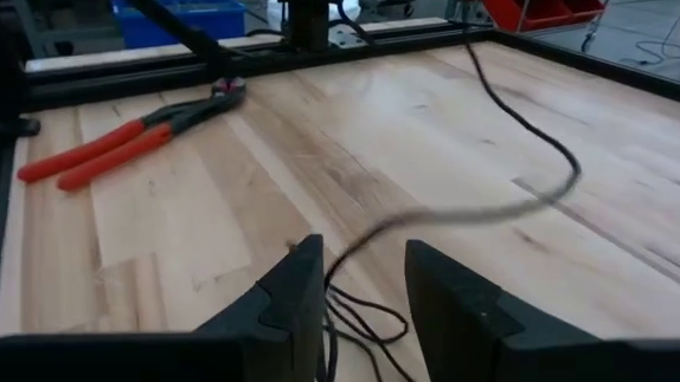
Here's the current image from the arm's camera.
the spot at pixel (659, 377) depth estimate:
3.7 cm
the spot at pixel (352, 39) camera depth:
57.3 cm
closer one (the spot at pixel (283, 53), the spot at pixel (40, 204)):
The spot at pixel (40, 204)
less depth (the spot at pixel (621, 96) vs the spot at pixel (218, 224)):
The spot at pixel (218, 224)
